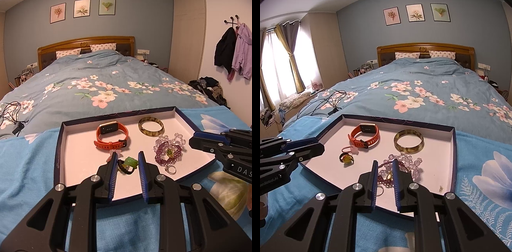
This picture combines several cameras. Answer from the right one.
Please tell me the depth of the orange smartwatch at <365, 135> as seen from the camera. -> 28.6 cm.
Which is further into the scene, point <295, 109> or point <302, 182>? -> Point <295, 109>.
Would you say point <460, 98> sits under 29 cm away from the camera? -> No.
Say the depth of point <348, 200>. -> 5.9 cm.
